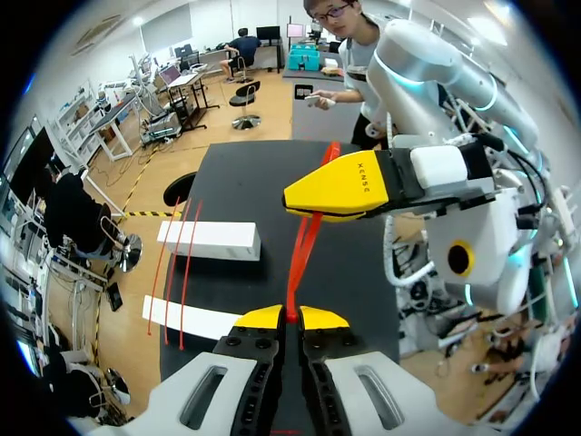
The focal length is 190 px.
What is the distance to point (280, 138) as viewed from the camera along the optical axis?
6.490 feet

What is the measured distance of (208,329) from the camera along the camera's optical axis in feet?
1.086

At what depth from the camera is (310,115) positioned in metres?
1.586

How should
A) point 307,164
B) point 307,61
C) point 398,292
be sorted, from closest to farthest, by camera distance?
point 307,164
point 398,292
point 307,61

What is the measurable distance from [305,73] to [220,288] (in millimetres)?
1747

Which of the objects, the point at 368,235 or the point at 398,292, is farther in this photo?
the point at 398,292

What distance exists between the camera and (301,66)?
132.9cm

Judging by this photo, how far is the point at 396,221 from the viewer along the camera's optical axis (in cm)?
148.2

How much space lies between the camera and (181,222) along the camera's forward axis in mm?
452

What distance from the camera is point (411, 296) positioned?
1.064 metres

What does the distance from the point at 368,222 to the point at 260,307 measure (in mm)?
413

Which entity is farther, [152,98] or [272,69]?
[272,69]

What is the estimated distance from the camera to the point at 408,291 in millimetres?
1079

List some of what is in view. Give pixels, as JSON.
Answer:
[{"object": "red tape", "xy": [304, 240]}]

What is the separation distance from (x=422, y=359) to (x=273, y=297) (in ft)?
4.378

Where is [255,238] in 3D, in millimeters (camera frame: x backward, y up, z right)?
(-470, -34, -98)

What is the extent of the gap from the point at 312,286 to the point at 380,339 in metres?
0.249

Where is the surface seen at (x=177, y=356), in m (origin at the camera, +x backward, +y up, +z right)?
(-0.369, -0.371, -0.330)
